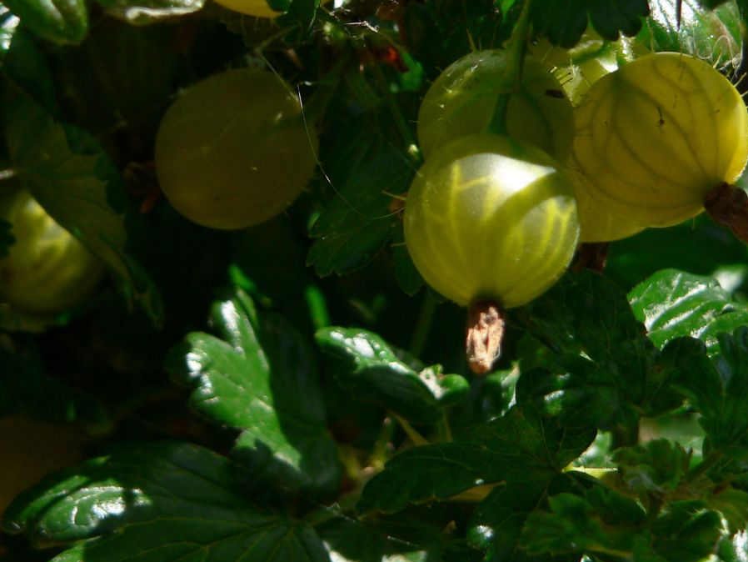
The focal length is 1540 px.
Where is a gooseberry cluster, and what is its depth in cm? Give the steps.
Location: (565, 169)
Endpoints: (406, 228), (746, 108)
Size in the image = √((746 − 406)² + (228 − 108)²) = 361 px
Physical size ≈ 3.3 cm
Distance = focal length × physical size / size in the image = 1540 × 3.3 / 361 = 14.1 cm
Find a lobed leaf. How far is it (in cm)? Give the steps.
Location: (261, 393)
Endpoints: (211, 309), (324, 489)
Size in the image = √((324 − 211)² + (489 − 309)²) = 213 px
Physical size ≈ 2.4 cm
Distance = focal length × physical size / size in the image = 1540 × 2.4 / 213 = 17.4 cm
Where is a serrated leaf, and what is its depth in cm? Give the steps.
Location: (476, 461)
Endpoints: (361, 492), (590, 429)
Size in the image = √((590 − 361)² + (492 − 429)²) = 238 px
Physical size ≈ 2.3 cm
Distance = focal length × physical size / size in the image = 1540 × 2.3 / 238 = 14.9 cm
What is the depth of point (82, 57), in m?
0.197
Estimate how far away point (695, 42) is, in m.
0.159
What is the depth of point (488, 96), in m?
0.143
